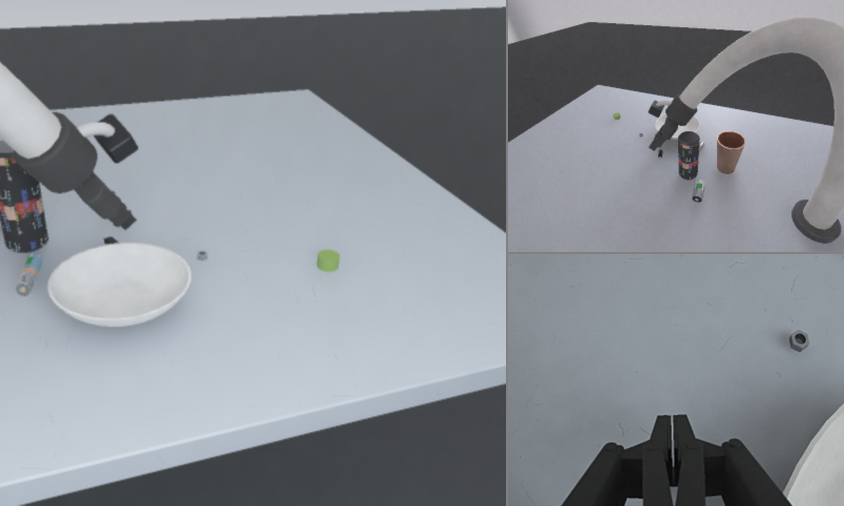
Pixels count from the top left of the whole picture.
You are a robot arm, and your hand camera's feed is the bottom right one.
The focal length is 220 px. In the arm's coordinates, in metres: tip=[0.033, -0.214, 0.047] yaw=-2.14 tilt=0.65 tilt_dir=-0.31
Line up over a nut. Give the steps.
Nut: pixel (801, 337)
Going straight down, the gripper lands at: (681, 437)
Offset right in the picture: about 0.092 m
Offset up in the picture: about 0.057 m
Picture right, in the arm's axes = (cos(yaw), sin(yaw)) = (cos(-2.14), sin(-2.14)) = (-0.539, -0.842)
Picture up, in the arm's axes = (-sin(yaw), cos(yaw)) = (0.842, -0.539)
Move = offset right * picture right + offset up * picture up = 0.092 * (-0.539, -0.842) + 0.057 * (0.842, -0.539) = (-0.002, -0.108) m
New position = tip + move = (0.033, -0.214) + (-0.002, -0.108) = (0.031, -0.322) m
Distance to move = sqrt((-0.002)^2 + (-0.108)^2) = 0.108 m
Already lined up (within 0.02 m)? 0.108 >= 0.02, so no
